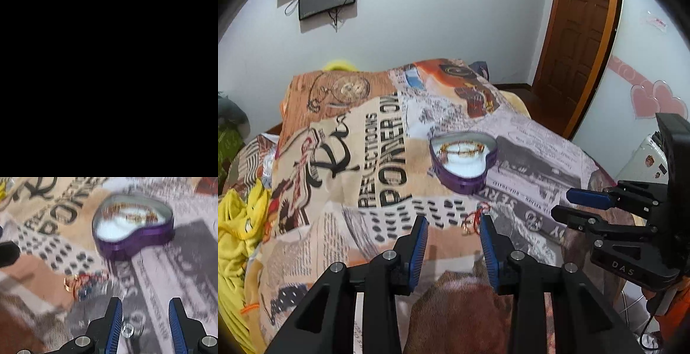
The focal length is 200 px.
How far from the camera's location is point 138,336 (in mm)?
168

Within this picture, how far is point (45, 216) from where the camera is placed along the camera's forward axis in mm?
279

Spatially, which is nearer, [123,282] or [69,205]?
[123,282]

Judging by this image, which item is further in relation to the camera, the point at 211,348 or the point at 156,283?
the point at 156,283

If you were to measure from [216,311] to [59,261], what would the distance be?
0.598ft

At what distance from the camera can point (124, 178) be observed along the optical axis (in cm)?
30.1

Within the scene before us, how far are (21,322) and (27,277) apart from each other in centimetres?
5.1

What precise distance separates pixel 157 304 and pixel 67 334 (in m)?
0.09

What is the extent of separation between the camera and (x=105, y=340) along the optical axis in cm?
8.4

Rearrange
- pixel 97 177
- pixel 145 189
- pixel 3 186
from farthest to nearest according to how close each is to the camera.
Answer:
pixel 3 186 > pixel 97 177 > pixel 145 189

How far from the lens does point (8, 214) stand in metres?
0.27

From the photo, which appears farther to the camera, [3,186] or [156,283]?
[3,186]

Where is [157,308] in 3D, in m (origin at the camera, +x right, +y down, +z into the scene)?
(0.044, 0.041, 0.180)

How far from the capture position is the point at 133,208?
257mm

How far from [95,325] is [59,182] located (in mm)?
317

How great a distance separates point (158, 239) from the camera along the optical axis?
0.23 metres

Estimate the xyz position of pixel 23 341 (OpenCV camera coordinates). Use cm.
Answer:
(-8.6, 7.4, 17.1)

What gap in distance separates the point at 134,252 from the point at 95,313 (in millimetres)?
85

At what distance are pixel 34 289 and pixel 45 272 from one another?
0.03 m

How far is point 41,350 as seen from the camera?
16.8 centimetres

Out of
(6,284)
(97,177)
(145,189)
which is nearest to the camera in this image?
(6,284)

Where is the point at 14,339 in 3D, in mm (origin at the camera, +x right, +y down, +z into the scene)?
(-95, 72, 168)

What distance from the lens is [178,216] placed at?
258 mm
